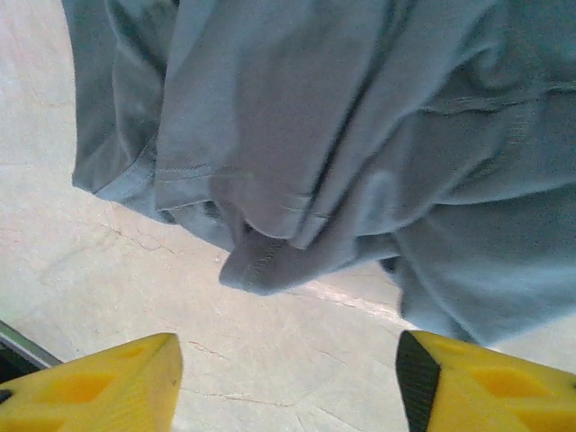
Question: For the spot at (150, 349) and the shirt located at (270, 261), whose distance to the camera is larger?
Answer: Farther: the shirt located at (270, 261)

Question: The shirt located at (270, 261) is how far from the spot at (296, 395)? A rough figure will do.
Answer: Close to 107 mm.

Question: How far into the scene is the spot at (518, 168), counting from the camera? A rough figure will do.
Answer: The camera is 116 mm from the spot at (518, 168).

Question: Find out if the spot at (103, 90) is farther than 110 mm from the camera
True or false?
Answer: True.

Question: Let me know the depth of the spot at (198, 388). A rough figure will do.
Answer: 254 mm or so.

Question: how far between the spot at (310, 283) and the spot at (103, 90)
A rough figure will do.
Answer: Straight line: 185 mm.

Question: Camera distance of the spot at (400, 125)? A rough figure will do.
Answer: Around 122 mm.

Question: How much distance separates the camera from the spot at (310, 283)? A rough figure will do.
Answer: 201 mm or so.

